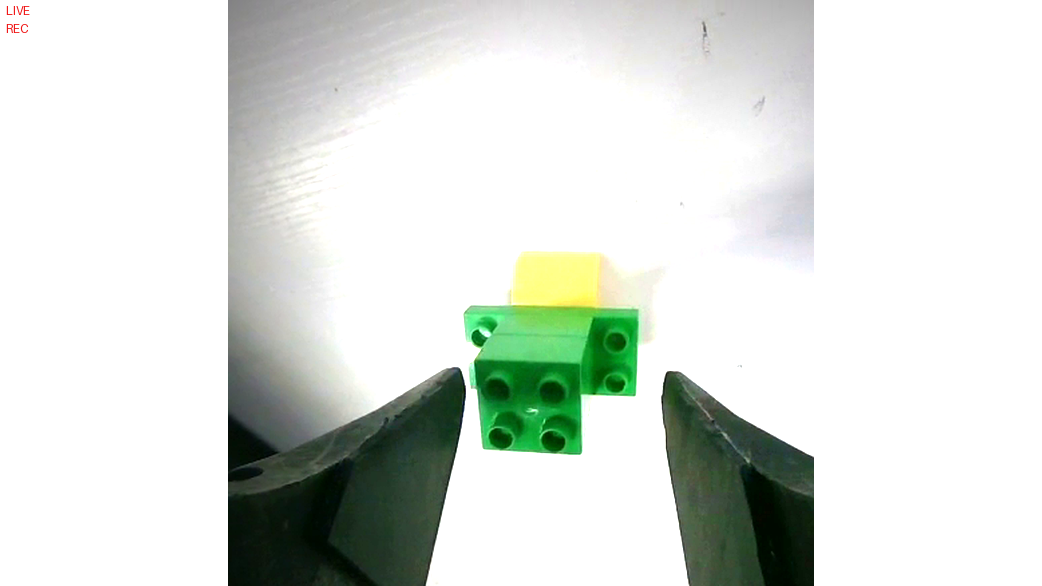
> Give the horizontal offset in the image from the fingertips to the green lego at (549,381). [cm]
Left 0.3cm.
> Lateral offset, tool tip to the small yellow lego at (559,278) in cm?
Left 0.3cm.
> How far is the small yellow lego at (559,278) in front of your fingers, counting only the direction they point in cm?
5.9cm.
